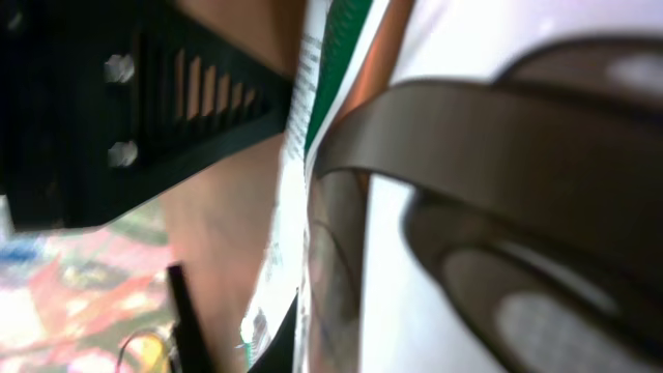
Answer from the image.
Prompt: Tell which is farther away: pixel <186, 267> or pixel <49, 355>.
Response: Of pixel <186, 267> and pixel <49, 355>, the more remote from the camera is pixel <49, 355>.

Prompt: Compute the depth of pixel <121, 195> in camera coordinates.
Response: In this image, the depth of pixel <121, 195> is roughly 0.089 metres.

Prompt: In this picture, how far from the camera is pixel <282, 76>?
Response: Seen from the camera, pixel <282, 76> lies at a depth of 0.118 metres.

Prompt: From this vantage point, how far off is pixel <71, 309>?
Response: Relative to the camera, pixel <71, 309> sits at a depth of 0.843 metres.

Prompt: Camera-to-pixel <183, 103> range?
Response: From where the picture was taken, pixel <183, 103> is about 0.096 metres away.

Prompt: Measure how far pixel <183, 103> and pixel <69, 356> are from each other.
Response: distance from pixel <183, 103> to pixel <69, 356> is roughly 1.156 metres

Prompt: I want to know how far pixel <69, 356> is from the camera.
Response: The z-distance from the camera to pixel <69, 356> is 0.906 metres.

